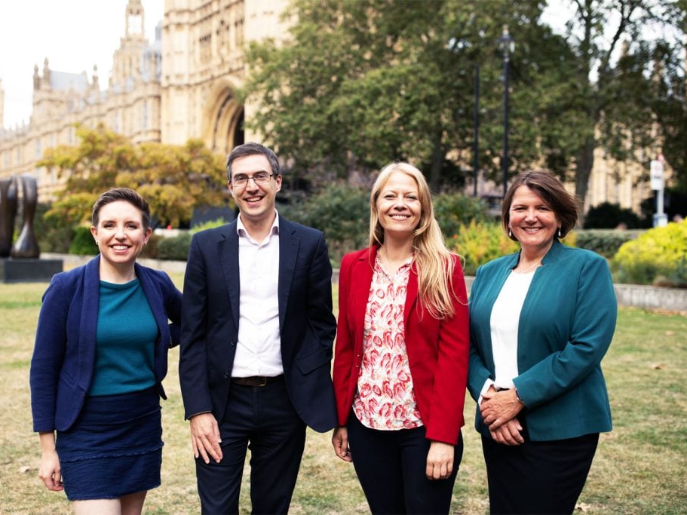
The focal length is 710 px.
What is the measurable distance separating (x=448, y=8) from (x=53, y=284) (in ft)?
77.8

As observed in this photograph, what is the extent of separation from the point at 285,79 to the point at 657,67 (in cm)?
1361

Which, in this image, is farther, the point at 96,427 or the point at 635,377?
the point at 635,377

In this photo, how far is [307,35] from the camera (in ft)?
88.6

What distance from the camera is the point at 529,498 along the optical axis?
2704mm

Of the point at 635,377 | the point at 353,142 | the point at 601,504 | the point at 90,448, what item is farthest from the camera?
the point at 353,142

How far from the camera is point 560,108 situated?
79.8 ft

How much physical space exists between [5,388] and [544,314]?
5.98m

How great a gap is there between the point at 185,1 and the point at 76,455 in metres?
50.4

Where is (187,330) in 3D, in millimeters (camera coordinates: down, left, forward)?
(299, 638, 2890)

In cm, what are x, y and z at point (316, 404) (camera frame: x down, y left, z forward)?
(60, 11, 292)

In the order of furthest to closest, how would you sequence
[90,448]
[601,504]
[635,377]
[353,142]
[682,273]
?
1. [353,142]
2. [682,273]
3. [635,377]
4. [601,504]
5. [90,448]

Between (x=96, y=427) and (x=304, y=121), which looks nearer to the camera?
(x=96, y=427)

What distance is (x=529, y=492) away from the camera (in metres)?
2.70

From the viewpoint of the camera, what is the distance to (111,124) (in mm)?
68254

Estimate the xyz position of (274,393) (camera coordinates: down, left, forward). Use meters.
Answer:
(0.56, 0.28, 2.92)

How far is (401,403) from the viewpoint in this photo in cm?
281

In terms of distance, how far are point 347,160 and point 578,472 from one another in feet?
91.6

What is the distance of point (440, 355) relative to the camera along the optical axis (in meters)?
2.80

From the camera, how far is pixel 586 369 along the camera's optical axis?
2632 millimetres

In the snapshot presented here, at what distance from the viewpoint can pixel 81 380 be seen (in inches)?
108

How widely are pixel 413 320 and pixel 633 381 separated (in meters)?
5.28

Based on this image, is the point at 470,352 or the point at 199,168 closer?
the point at 470,352
